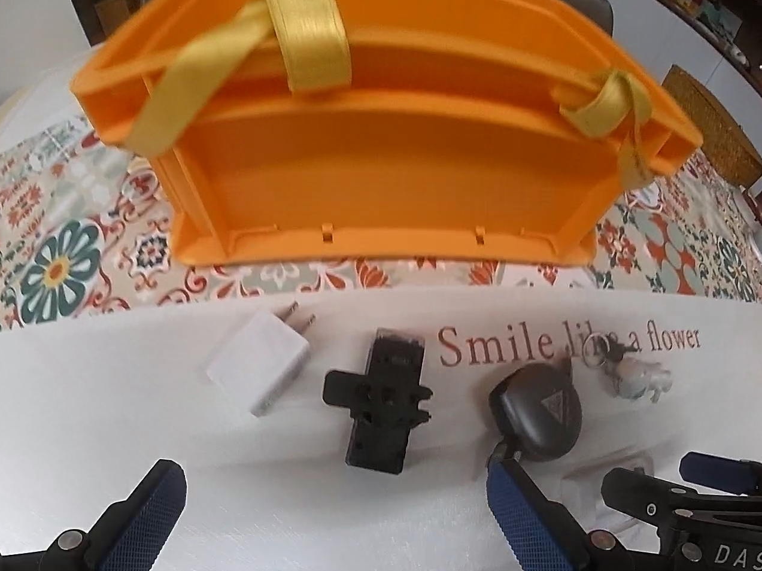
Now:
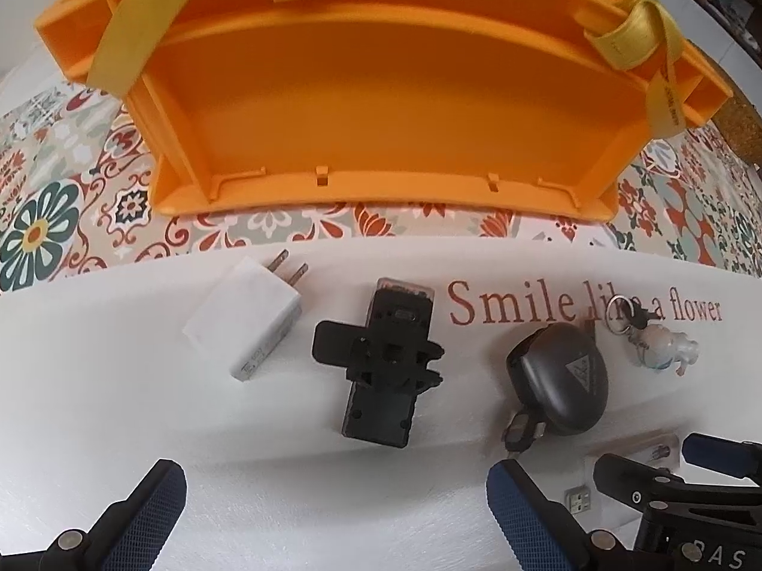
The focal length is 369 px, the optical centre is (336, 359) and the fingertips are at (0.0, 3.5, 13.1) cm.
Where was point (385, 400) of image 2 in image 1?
[383, 435]
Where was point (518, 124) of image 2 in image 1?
[502, 185]
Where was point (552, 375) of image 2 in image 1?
[529, 410]
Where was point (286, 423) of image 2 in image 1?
[296, 453]
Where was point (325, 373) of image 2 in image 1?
[332, 411]
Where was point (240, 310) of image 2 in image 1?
[257, 357]
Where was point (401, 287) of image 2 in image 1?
[397, 336]
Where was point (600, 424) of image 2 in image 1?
[574, 452]
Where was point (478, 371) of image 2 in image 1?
[464, 407]
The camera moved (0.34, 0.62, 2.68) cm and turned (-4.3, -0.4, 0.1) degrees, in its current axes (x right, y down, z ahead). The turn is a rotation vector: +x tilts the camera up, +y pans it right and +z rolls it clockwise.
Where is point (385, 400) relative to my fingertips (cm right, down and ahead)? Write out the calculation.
Same point in image 1: (383, 435)
Lens distortion: small
Corrected for the turn = (383, 435) rotated by (4.3, 0.4, -0.1) degrees = (385, 406)
Disparity in y = 406 − 400 = 6 px, too small to triangulate
Depth ≈ 14.9 cm
Right of the camera = (x − centre x) × depth / focal length = (385 − 336) × 14.9 / 369 = 2.0 cm
Down from the camera = (y − centre y) × depth / focal length = (400 − 359) × 14.9 / 369 = 1.7 cm
From the fingertips = (right, down, depth) − fingertips = (2.0, 1.7, 14.9) − (0.0, 3.5, 13.1) = (2.0, -1.8, 1.8) cm
Between the fingers? no
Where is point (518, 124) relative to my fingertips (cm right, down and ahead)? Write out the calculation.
Same point in image 1: (502, 185)
Lens distortion: too large to triangulate
Depth ≈ 13.4 cm
Right of the camera ≈ 8.7 cm
Down from the camera ≈ -11.3 cm
From the fingertips = (right, down, depth) − fingertips = (8.7, -11.3, 13.4) − (0.0, 3.5, 13.1) = (8.7, -14.8, 0.3) cm
Between the fingers? no
